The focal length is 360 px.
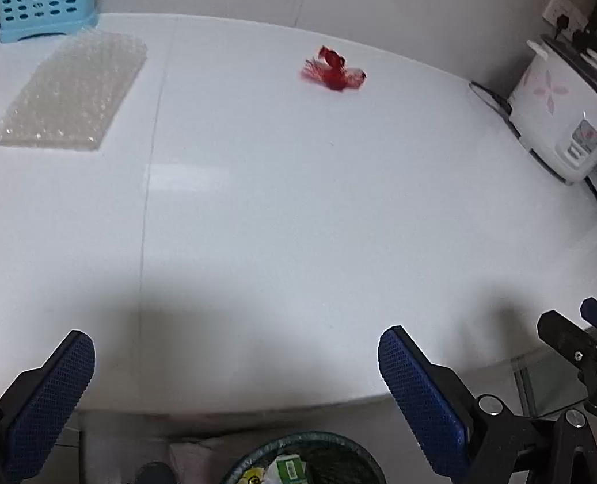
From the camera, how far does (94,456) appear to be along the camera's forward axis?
2.246 ft

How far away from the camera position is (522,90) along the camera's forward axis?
54.6cm

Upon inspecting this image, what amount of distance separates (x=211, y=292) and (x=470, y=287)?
0.762 ft

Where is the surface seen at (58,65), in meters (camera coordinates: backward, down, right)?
(-0.289, -0.201, -0.256)

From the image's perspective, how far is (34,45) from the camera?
0.329m

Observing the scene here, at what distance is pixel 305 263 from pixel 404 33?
0.536 m

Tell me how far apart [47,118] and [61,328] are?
7.91 inches

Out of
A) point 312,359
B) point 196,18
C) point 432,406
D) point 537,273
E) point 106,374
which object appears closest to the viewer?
point 432,406

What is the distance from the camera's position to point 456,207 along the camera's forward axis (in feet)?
1.189

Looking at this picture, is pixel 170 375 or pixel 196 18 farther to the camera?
pixel 196 18

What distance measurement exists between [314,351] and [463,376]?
133 mm

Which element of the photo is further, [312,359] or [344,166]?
[344,166]

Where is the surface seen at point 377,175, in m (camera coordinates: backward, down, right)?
(-0.346, -0.066, 0.080)

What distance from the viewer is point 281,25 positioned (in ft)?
1.691

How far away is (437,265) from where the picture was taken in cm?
30.2

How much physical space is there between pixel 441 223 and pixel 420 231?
36mm

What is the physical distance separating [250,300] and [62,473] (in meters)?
0.734

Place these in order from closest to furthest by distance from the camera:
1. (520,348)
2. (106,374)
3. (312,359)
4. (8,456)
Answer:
(8,456), (106,374), (312,359), (520,348)

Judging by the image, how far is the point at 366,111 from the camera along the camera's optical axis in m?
0.417

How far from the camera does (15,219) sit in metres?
0.199

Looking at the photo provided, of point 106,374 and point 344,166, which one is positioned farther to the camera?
point 344,166

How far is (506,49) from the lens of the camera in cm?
59.5

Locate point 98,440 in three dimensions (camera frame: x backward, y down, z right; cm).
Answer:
(-71.1, 53.2, -49.8)
